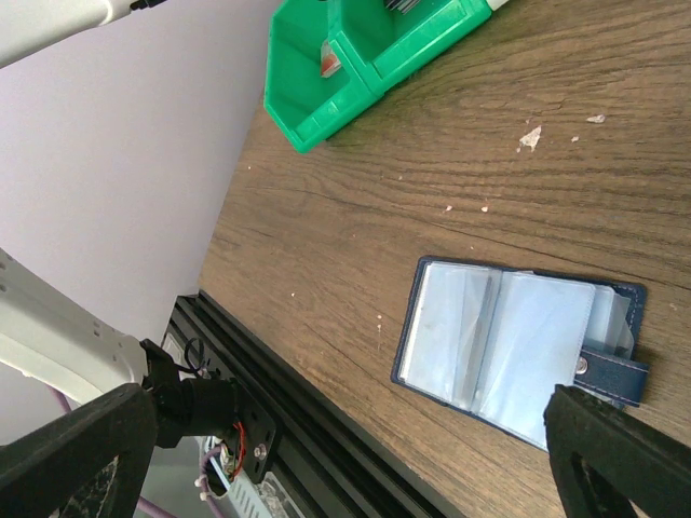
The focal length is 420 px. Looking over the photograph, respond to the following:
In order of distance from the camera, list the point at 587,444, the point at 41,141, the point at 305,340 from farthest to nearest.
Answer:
the point at 41,141, the point at 305,340, the point at 587,444

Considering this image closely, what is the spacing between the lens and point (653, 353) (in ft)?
0.712

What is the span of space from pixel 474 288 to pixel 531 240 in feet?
0.163

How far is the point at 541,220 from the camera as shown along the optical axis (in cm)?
28.0

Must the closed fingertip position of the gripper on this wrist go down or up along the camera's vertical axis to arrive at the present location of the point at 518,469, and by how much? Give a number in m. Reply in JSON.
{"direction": "down", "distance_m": 0.093}

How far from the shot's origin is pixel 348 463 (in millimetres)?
360

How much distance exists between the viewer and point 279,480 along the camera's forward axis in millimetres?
414

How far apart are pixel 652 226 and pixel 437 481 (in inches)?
8.33

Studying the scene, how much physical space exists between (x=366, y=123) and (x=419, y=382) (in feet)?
0.903

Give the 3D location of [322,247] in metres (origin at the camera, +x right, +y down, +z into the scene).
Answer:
(-0.023, -0.012, 0.454)

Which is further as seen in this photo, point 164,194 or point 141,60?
point 164,194

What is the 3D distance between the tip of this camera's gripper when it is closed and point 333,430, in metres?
0.313

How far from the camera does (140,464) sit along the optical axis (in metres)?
0.089

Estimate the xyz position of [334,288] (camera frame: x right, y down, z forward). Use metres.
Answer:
(-0.009, 0.030, 0.424)

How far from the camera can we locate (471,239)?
317 mm

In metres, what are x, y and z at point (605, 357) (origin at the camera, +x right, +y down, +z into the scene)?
(0.136, 0.051, 0.217)

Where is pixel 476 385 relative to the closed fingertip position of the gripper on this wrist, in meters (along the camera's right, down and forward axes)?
(0.085, 0.048, 0.179)

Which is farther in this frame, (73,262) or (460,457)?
(73,262)

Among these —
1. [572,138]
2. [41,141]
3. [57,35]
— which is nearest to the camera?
[57,35]

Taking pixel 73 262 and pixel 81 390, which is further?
pixel 73 262

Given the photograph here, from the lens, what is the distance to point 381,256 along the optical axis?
0.385 m

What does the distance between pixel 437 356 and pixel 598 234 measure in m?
0.131

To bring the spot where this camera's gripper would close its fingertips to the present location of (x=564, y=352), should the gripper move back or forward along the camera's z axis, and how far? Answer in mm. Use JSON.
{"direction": "forward", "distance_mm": 139}

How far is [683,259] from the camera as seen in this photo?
217 millimetres

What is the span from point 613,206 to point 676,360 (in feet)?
0.300

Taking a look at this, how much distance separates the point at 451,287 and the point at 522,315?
0.059 m

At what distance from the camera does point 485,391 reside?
0.880ft
